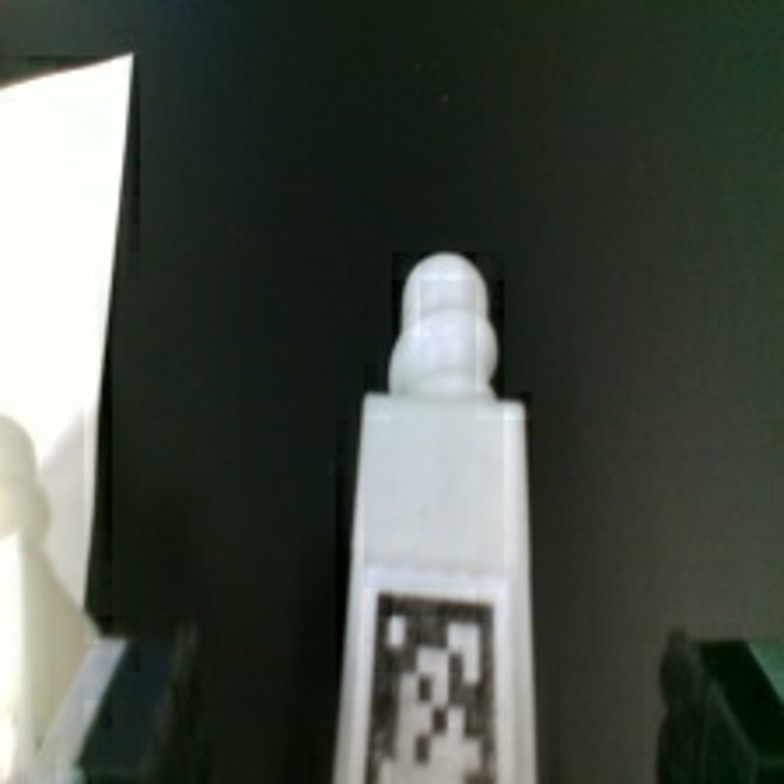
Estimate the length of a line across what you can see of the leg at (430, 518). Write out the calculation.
Actual span ≈ 2.9 cm
Opposite edges: (355, 518), (526, 518)
Apparent span = 526 - 355 = 171 px
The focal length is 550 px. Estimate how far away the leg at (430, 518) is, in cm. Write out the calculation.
Depth = focal length · actual span / apparent span = 550 · 2.9 / 171 = 9.3 cm
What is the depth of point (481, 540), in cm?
9.2
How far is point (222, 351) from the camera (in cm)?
14.7
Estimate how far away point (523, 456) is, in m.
0.099
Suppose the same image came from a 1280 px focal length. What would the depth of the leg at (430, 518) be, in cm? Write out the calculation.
Depth = focal length · actual span / apparent span = 1280 · 2.9 / 171 = 21.7 cm
